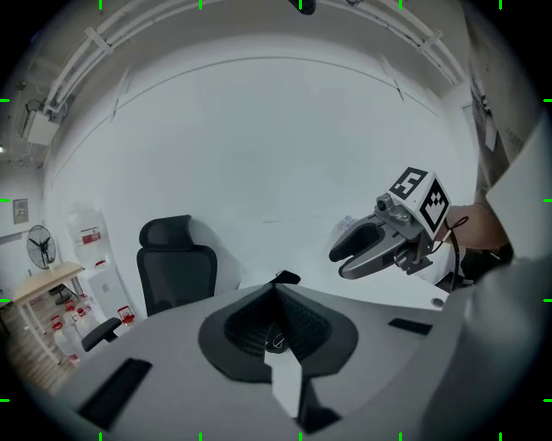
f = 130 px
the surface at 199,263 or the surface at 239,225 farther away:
the surface at 239,225
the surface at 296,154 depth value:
0.602m
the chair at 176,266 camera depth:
0.524m
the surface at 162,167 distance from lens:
0.561m
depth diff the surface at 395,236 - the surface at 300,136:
-0.449m
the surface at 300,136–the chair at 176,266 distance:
0.892m
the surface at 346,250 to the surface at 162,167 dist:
0.904m
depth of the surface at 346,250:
0.212m
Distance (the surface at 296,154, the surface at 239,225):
0.461m
